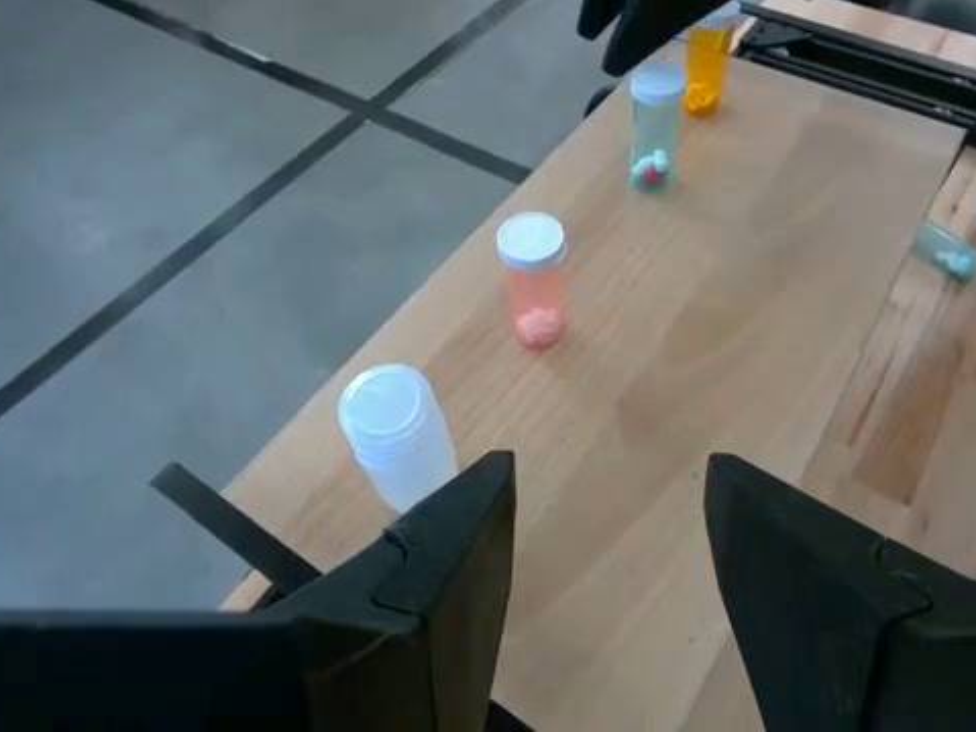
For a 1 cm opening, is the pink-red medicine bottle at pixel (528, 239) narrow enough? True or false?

False.

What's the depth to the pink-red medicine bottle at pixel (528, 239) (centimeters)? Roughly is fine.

Around 26 cm.

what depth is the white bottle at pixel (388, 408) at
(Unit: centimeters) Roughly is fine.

About 22 cm.

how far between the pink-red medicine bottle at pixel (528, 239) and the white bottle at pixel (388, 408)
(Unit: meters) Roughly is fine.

About 0.09 m apart.

